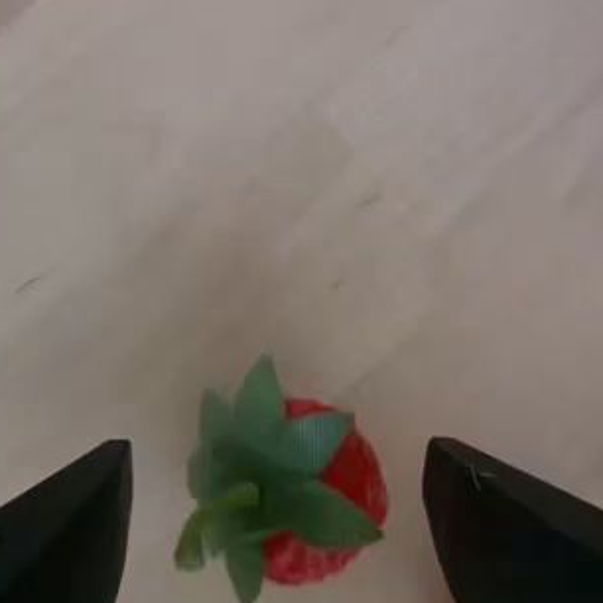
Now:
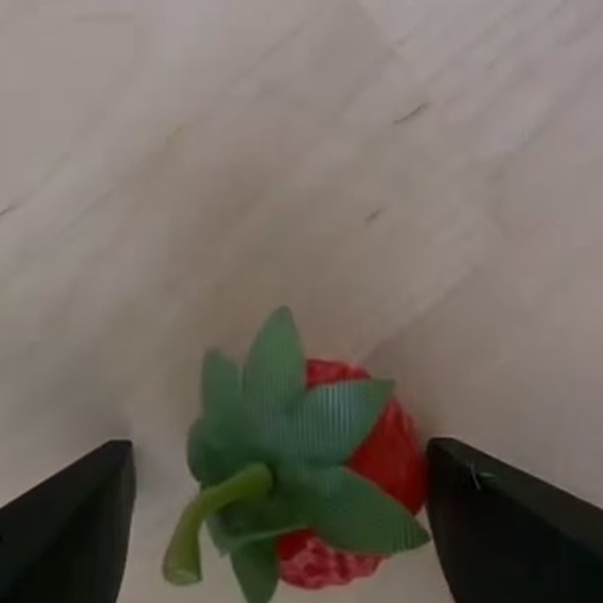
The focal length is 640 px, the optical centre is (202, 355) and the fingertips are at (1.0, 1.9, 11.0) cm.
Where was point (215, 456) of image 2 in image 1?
[210, 474]
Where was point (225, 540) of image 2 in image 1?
[221, 541]
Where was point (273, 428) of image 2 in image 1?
[258, 452]
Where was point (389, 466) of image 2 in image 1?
[353, 482]
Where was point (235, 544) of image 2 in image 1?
[229, 544]
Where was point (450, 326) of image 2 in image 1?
[400, 368]
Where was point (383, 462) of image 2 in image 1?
[348, 479]
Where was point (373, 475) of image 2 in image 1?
[342, 489]
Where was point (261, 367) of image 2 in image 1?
[248, 404]
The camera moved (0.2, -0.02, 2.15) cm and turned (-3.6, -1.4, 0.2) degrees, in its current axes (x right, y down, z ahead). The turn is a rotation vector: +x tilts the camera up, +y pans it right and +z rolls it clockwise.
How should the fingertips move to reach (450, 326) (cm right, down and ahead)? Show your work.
In image 1: (400, 368)
Lens distortion: small
Corrected for the turn = (400, 368) rotated by (3.6, 1.4, -0.2) degrees = (417, 327)
Disparity in x = 417 - 450 = -33 px
Pixels from centre = 417 - 202 = 215 px
Depth = (focal length * move right - pixels from centre * move ahead) / disparity = (640 * 0.2 - 215 * 2.15) / (-33) = (128 - 462.25) / (-33) = -334.25 / (-33) = 10.1 cm
Right of the camera = (x - centre x) * depth / focal length = (450 - 202) * 10.1 / 640 = 3.9 cm
Down from the camera = (y - centre y) * depth / focal length = (326 - 355) * 10.1 / 640 = -0.5 cm
From the fingertips = (right, down, depth) - fingertips = (3.9, -0.5, 10.1) - (1.0, 1.9, 11.0) = (2.9, -2.4, -0.9) cm
Between the fingers? no
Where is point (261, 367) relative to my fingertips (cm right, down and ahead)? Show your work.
In image 1: (248, 404)
Lens distortion: small
Corrected for the turn = (248, 404) rotated by (3.6, 1.4, -0.2) degrees = (264, 364)
Disparity in x = 264 - 261 = 3 px, too small to triangulate
Depth ≈ 9.1 cm
Right of the camera = (x - centre x) * depth / focal length = (261 - 202) * 9.1 / 640 = 0.8 cm
Down from the camera = (y - centre y) * depth / focal length = (367 - 355) * 9.1 / 640 = 0.2 cm
From the fingertips = (right, down, depth) - fingertips = (0.8, 0.2, 9.1) - (1.0, 1.9, 11.0) = (-0.2, -1.7, -1.9) cm
Between the fingers? no
